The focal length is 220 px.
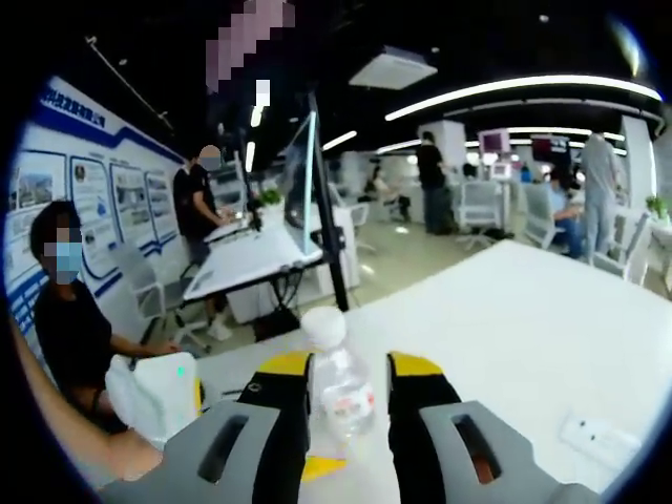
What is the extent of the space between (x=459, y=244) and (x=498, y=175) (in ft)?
3.877

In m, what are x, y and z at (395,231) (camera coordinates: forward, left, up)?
(3.838, -0.841, 0.407)

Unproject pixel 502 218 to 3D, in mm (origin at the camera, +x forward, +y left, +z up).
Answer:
(2724, -2331, 538)

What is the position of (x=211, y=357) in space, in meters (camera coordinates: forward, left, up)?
(0.343, 0.269, -0.203)

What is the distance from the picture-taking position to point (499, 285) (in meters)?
0.443

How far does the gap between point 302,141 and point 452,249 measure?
2753mm

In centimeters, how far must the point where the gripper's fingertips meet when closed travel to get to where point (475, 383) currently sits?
23.1

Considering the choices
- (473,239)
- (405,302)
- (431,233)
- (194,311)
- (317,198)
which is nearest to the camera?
(405,302)

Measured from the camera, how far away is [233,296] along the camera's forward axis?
1598 millimetres

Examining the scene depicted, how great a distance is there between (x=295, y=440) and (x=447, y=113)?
18.973ft

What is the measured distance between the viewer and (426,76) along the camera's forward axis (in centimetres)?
216.3

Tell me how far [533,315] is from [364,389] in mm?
383

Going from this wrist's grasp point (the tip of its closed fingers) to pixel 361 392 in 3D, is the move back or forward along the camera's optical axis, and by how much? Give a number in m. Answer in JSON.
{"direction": "forward", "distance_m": 0.036}

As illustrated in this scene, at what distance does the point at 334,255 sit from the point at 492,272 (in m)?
0.428

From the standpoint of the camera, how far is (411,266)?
2.440m

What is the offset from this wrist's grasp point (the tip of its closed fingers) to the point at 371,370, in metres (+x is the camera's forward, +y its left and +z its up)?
(0.175, -0.024, -0.120)

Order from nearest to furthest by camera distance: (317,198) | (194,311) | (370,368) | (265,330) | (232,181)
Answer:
(370,368) < (317,198) < (265,330) < (194,311) < (232,181)

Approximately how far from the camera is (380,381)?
27.8cm

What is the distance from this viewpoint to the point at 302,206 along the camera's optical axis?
367 mm

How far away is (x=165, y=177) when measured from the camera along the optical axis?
2.868m

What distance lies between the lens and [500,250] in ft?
2.052

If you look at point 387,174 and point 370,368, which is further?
point 387,174

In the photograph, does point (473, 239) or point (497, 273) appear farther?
point (473, 239)

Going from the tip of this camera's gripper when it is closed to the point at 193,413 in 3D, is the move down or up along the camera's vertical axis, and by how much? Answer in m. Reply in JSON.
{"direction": "down", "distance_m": 0.049}

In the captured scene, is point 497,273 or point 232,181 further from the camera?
point 232,181

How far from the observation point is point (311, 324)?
150 mm

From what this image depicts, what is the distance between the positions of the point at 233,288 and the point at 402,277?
79.61 inches
